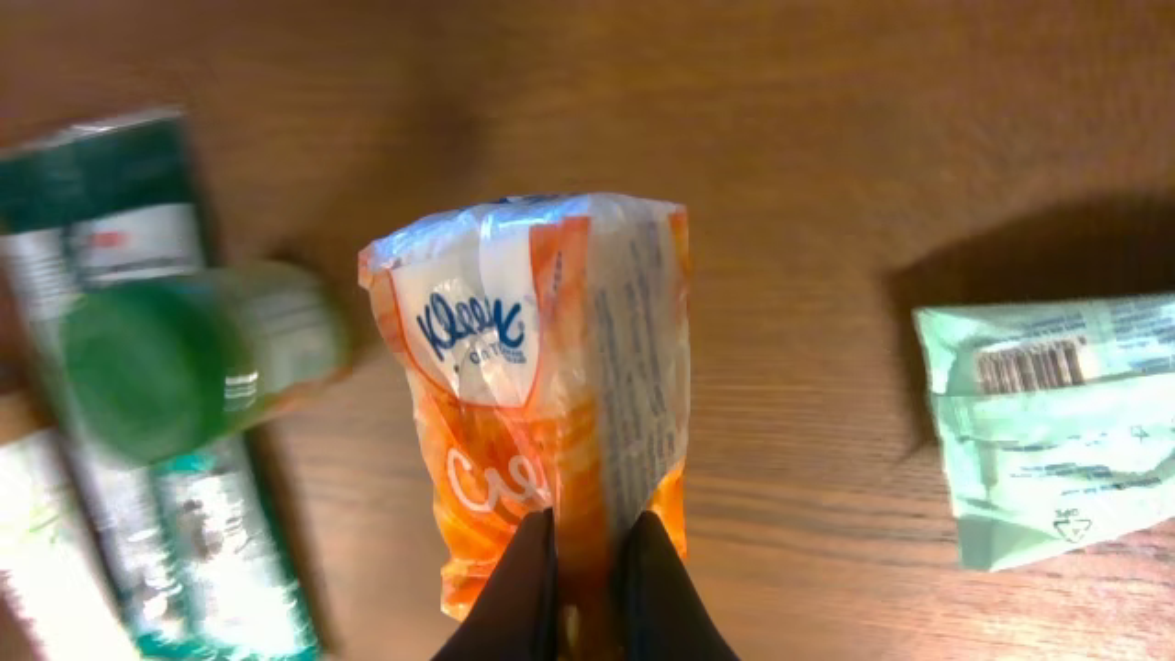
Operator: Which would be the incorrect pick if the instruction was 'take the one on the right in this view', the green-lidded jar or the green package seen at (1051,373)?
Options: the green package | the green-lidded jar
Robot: the green-lidded jar
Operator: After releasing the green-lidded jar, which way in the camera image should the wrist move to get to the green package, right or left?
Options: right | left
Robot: right
